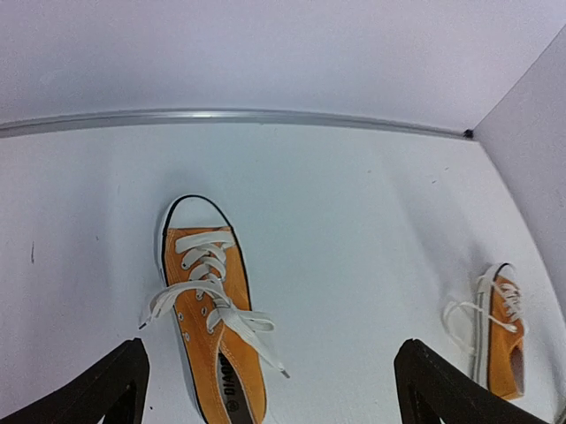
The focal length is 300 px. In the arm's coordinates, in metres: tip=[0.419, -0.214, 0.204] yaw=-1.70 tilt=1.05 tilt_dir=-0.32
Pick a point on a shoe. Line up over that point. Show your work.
Shoe: at (203, 269)
Going straight down, the gripper lands at: (217, 368)
Error right in the picture ≈ -0.017 m
Error up in the picture ≈ 0.086 m
Picture right, in the arm's axes = (cos(yaw), sin(yaw)) = (cos(-1.70), sin(-1.70)) = (-0.129, -0.992)
Picture up, in the arm's axes = (-sin(yaw), cos(yaw)) = (0.992, -0.129)
Move = error right × picture right + error up × picture up = -0.017 × (-0.129, -0.992) + 0.086 × (0.992, -0.129) = (0.088, 0.006) m
Goal = tip + move = (0.419, -0.214) + (0.088, 0.006) = (0.507, -0.208) m
Length of the move = √(0.088² + 0.006²) = 0.088 m
Already lined up (within 0.02 m)? 0.088 ≥ 0.02, so no
